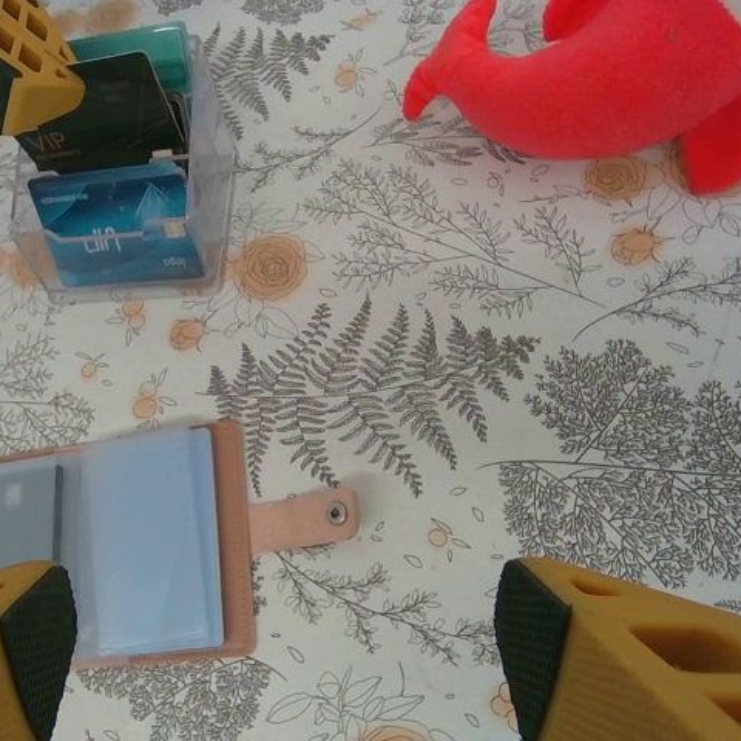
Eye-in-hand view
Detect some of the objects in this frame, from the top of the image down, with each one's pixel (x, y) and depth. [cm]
- black VIP card: [124, 116]; 29.8 cm
- clear plastic card holder: [210, 161]; 31.7 cm
- blue card: [121, 226]; 31.7 cm

